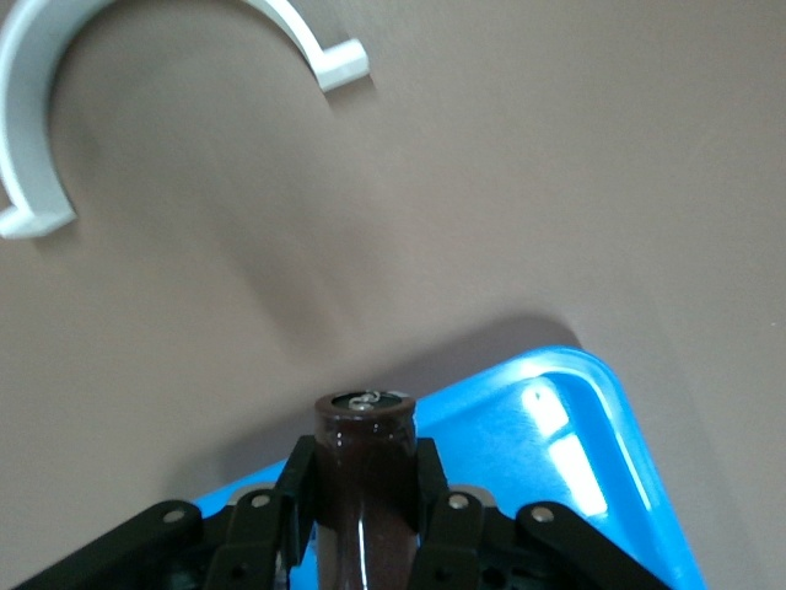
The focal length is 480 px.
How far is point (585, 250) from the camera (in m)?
0.254
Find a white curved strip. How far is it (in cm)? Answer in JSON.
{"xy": [39, 30], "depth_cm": 22.2}
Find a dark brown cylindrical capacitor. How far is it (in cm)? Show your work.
Position in the image: (366, 464)
Edge pixels: (318, 491), (416, 491)
Apparent span = 416 - 318 = 98 px
True span ≈ 2.8 cm
Distance = focal length * true span / apparent span = 480 * 2.8 / 98 = 13.7 cm
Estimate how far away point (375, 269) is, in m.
0.258
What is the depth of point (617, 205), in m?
0.250
